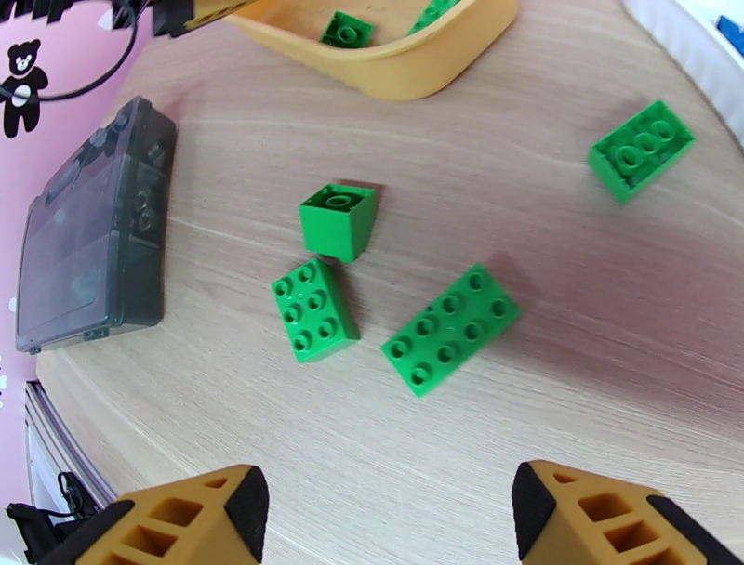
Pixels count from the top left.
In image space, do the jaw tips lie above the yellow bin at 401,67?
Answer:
no
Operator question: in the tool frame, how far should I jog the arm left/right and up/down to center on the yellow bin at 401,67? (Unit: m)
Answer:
right by 0.007 meters, then up by 0.108 meters
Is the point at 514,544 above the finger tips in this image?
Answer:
no
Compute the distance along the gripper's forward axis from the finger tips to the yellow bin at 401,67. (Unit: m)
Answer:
0.156 meters
